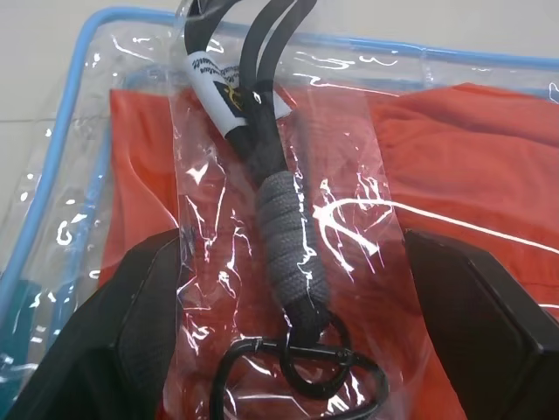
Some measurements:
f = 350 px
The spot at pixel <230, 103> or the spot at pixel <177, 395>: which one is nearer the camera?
the spot at pixel <177, 395>

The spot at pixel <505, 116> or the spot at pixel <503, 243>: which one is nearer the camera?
the spot at pixel <503, 243>

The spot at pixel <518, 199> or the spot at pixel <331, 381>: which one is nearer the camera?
the spot at pixel <331, 381>

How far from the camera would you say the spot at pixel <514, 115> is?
13.1 cm

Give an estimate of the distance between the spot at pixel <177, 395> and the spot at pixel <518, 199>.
11.7 cm

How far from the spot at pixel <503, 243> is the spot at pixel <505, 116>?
5.4 cm

